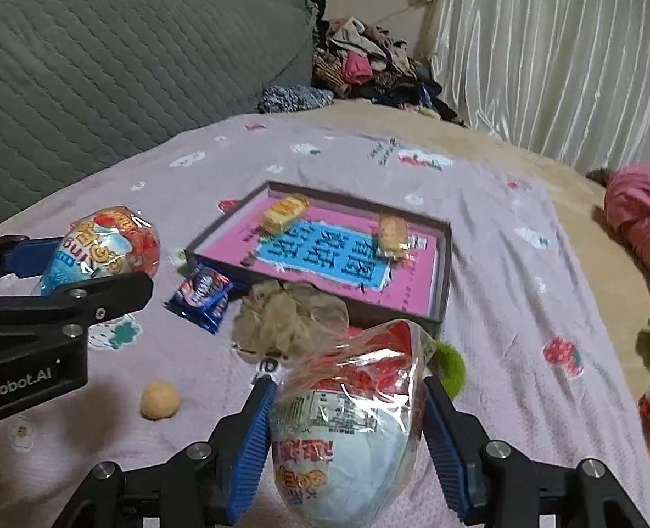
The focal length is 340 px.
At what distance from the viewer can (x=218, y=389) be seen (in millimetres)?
260

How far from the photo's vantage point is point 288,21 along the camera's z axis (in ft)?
4.381

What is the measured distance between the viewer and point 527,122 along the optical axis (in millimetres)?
2083

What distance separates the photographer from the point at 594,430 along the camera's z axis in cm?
22.3

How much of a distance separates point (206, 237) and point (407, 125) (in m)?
1.101

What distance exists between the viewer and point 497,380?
0.284 meters

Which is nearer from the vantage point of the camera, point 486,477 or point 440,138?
point 486,477

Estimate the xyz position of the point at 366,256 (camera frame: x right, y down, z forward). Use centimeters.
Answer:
(5.5, -1.0, 44.9)

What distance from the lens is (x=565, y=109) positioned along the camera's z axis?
76.03 inches

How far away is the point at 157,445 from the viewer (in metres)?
0.204

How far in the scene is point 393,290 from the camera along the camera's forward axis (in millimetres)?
394

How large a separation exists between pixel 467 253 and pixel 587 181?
50.73 inches

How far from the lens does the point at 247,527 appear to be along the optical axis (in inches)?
6.38

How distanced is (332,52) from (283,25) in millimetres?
479

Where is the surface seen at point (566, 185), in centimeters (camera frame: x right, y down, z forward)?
(87.6, -31.8, 98.8)

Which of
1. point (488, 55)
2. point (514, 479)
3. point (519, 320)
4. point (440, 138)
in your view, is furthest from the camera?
point (488, 55)

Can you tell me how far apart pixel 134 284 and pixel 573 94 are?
2.950 m

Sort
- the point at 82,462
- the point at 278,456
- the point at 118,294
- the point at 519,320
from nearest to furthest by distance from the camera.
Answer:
the point at 278,456, the point at 118,294, the point at 82,462, the point at 519,320

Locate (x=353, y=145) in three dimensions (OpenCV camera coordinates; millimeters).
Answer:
(71, -309, 840)

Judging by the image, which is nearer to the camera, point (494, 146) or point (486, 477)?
point (486, 477)

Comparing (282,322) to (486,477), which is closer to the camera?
(486,477)

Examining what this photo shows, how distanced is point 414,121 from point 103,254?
1.474 meters

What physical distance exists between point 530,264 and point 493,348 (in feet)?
0.743
